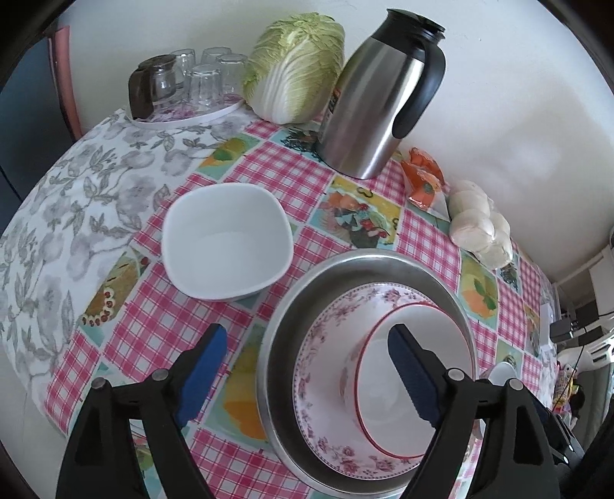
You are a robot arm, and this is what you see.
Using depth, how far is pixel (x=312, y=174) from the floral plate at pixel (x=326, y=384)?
10.8 inches
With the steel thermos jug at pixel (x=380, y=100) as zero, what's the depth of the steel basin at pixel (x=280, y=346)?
-3.0 inches
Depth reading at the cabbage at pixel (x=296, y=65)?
9.5 inches
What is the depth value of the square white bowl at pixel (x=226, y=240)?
9.7 inches
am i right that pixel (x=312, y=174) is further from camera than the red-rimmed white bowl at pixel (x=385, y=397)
yes
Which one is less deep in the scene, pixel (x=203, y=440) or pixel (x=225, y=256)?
pixel (x=203, y=440)
